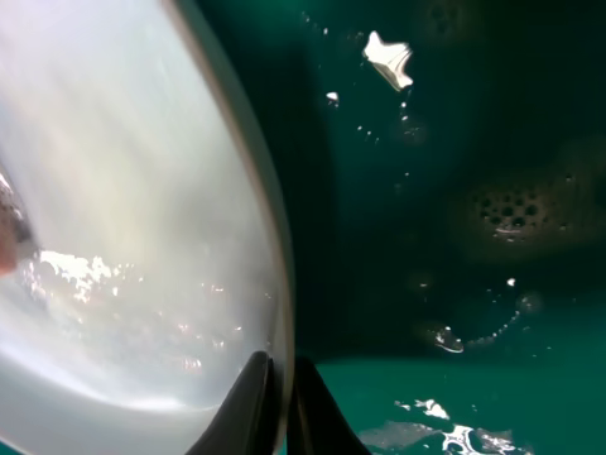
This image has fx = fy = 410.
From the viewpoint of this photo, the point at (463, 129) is seventy-one millimetres away.
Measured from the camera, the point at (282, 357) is ninety-three millimetres away.
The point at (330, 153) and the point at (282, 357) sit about forty-seven millimetres from each other.
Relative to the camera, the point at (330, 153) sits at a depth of seventy-nine millimetres.
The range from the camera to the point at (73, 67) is eighty-seven millimetres.
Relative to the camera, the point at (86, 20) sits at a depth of eighty millimetres.
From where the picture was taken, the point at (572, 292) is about seventy-seven millimetres away.
